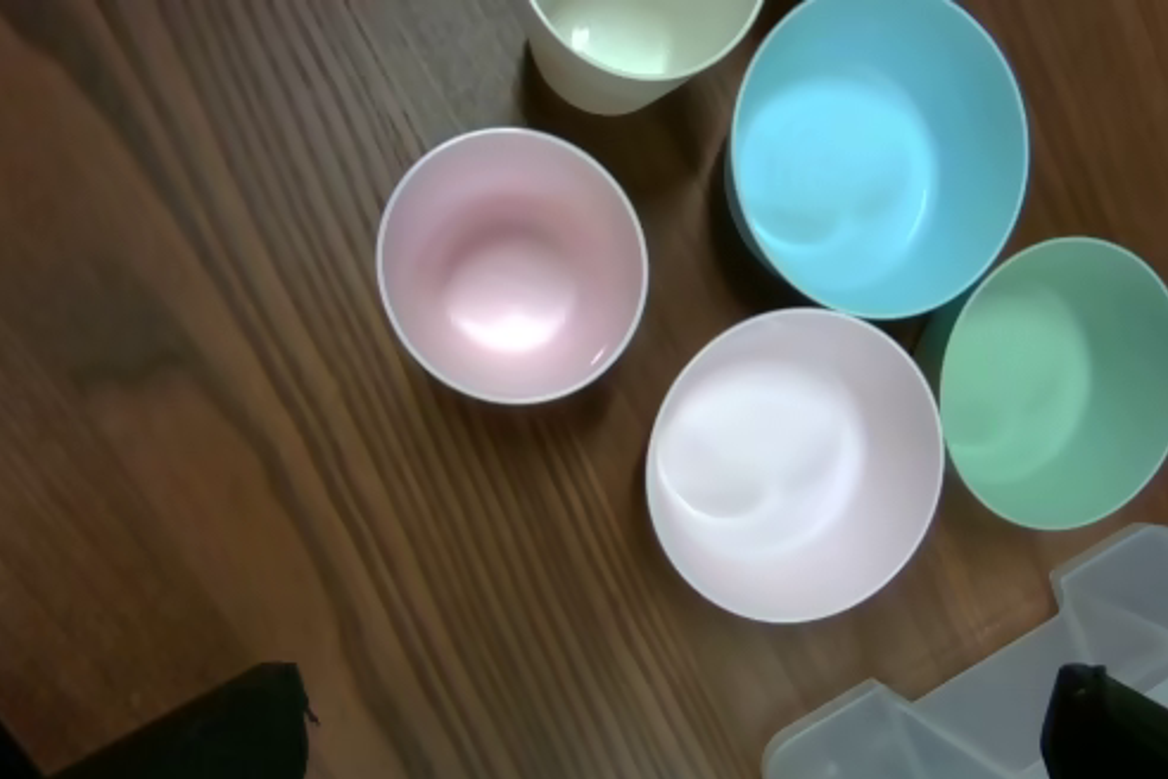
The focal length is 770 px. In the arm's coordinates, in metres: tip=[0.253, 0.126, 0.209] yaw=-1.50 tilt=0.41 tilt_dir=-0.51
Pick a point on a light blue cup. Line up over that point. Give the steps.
Light blue cup: at (877, 186)
Spot straight below the gripper: (549, 451)
Offset right in the picture ≈ 0.139 m
Offset up in the picture ≈ 0.109 m
Picture right, in the arm's axes = (cos(yaw), sin(yaw)) = (cos(-1.50), sin(-1.50)) = (0.071, -0.997)
Picture up, in the arm's axes = (-sin(yaw), cos(yaw)) = (0.997, 0.071)
Move = offset right × picture right + offset up × picture up = 0.139 × (0.071, -0.997) + 0.109 × (0.997, 0.071) = (0.119, -0.131) m
Target = tip + move = (0.253, 0.126) + (0.119, -0.131) = (0.372, -0.005) m
Length of the move = √(0.119² + (-0.131)²) = 0.177 m
Lined up before the move (within 0.02 m)? 0.177 ≥ 0.02, so no
